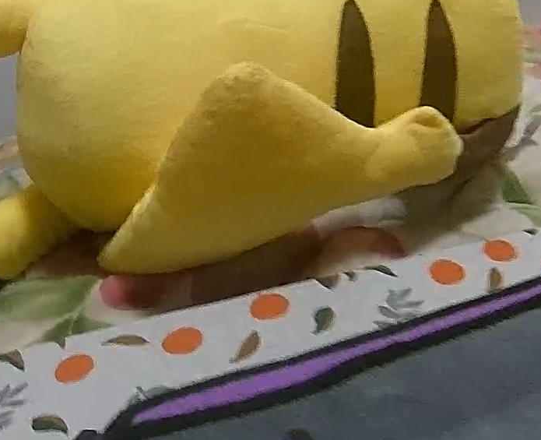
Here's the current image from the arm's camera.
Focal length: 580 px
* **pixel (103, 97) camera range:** 325 mm
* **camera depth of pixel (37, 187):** 381 mm
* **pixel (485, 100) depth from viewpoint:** 393 mm
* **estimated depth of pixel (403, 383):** 231 mm
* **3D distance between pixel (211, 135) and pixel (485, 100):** 222 mm
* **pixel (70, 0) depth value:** 340 mm
